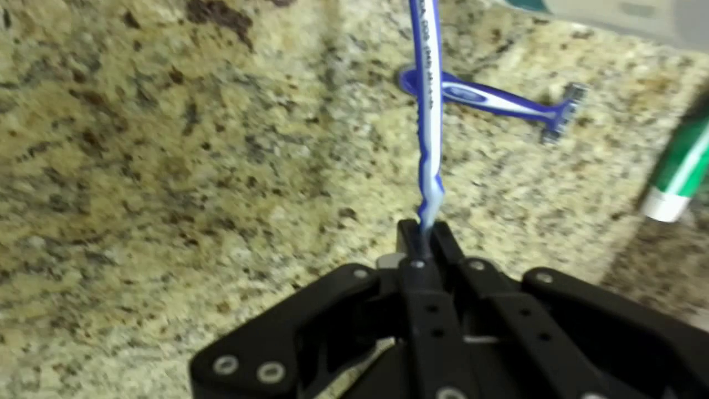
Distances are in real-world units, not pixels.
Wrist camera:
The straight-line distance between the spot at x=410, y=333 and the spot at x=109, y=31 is 0.173 m.
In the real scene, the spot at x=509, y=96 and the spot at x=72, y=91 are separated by 0.224 m, point to point.
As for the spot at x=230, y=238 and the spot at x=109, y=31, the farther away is the spot at x=230, y=238.
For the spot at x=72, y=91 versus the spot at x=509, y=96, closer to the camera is the spot at x=72, y=91.
